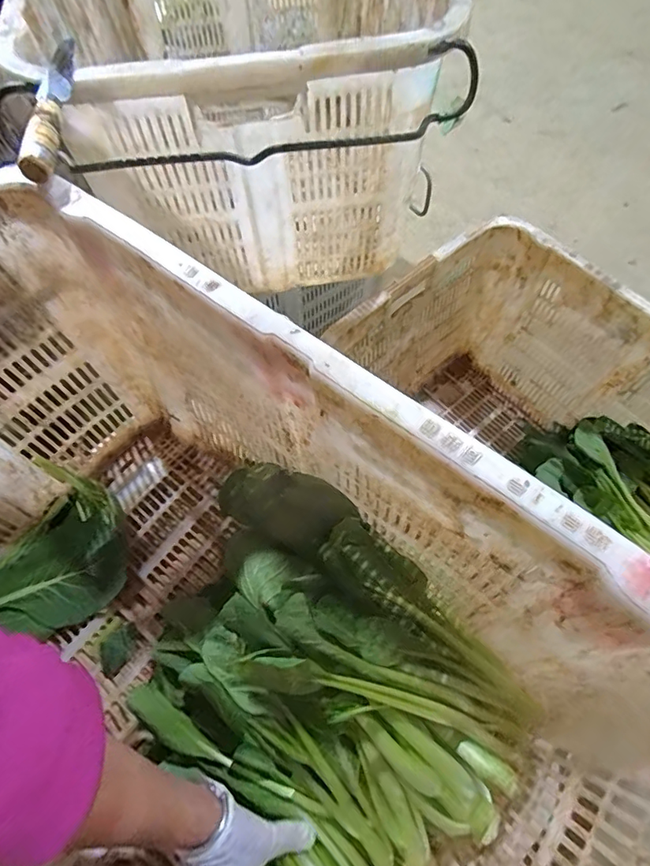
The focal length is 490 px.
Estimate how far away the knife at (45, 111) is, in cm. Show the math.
Opposite edges: (67, 38), (32, 182)
Real size across the line of sight ≈ 13.2 cm
Apparent size = sqrt((67 - 32)^2 + (182 - 38)^2) = 148 px
Distance from the camera = focal length * real size / apparent size = 490 * 13.2 / 148 = 43.7 cm
